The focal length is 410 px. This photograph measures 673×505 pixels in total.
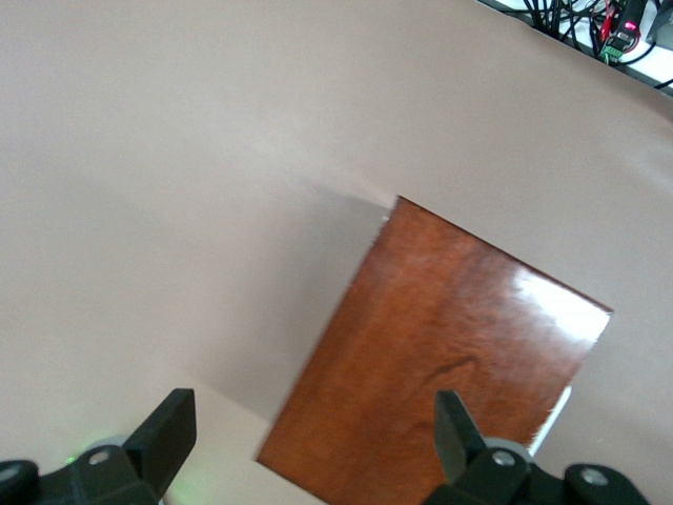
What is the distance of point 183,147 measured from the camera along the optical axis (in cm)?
68.2

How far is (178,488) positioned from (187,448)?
2.222 ft

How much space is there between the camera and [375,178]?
0.651m

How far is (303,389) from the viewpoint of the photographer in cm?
45.6

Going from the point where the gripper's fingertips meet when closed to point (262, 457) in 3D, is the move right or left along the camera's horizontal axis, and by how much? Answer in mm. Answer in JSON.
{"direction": "left", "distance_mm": 78}

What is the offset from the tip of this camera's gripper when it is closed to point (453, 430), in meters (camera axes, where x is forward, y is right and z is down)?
(-0.042, 0.045, -0.010)

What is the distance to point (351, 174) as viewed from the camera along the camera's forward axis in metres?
0.655

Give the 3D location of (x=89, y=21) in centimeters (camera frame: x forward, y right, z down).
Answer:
(69.3, -42.8, -40.3)

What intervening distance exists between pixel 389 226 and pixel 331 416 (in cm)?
22.0

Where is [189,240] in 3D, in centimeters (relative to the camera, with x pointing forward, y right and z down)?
(68.4, -25.2, -2.8)

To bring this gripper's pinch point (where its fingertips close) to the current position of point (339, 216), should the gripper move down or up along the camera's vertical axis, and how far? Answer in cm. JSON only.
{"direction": "up", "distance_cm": 12.8}

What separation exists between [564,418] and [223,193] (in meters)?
0.655

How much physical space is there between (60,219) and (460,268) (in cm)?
67.9

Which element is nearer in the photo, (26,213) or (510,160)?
(510,160)

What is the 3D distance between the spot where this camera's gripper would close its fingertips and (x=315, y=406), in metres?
0.310

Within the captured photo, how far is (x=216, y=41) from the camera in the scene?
672 millimetres

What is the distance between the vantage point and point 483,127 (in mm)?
633

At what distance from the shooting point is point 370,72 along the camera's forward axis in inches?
25.50

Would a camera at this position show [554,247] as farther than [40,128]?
No

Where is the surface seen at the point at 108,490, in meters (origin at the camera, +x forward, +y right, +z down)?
(0.097, -0.056, 0.056)

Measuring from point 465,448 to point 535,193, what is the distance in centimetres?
59.9

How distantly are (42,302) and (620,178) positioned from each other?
97.9cm

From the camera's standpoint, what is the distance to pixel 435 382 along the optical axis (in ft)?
1.447

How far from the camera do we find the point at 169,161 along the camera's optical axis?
0.685 m

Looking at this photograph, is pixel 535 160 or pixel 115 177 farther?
pixel 115 177
